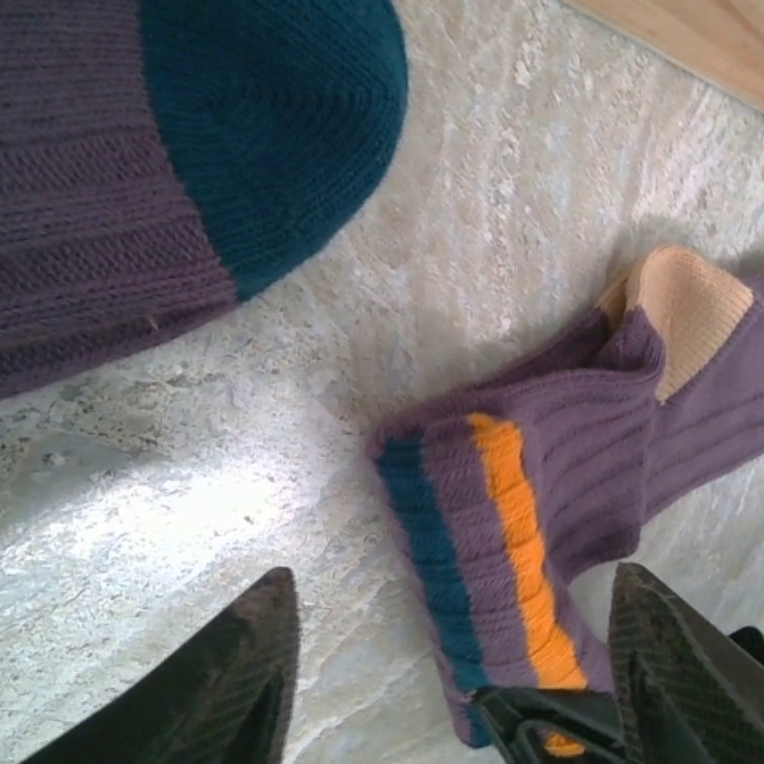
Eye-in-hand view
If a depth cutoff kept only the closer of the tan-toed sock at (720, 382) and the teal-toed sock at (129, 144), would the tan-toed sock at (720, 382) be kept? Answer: No
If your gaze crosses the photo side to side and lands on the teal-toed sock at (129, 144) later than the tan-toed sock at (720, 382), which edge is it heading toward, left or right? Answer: Left
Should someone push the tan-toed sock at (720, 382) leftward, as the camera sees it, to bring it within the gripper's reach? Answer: Yes
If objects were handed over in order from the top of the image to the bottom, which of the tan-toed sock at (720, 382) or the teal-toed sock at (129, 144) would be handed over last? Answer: The tan-toed sock
